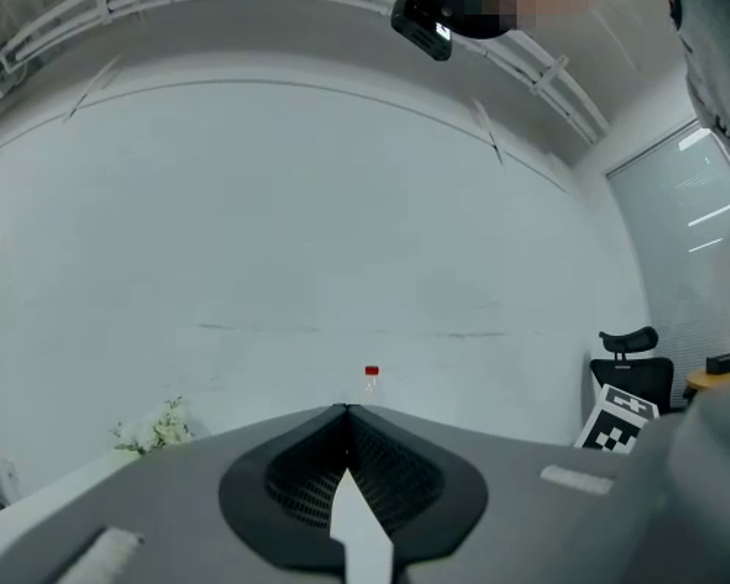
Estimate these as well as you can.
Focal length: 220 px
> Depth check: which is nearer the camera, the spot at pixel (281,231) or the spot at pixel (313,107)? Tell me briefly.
The spot at pixel (281,231) is nearer the lens.
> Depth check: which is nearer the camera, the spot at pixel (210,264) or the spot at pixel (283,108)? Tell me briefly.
The spot at pixel (210,264) is nearer the lens.
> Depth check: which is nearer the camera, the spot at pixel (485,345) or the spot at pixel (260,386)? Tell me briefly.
The spot at pixel (260,386) is nearer the lens.
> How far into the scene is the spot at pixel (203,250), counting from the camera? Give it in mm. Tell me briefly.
Roughly 501 mm.
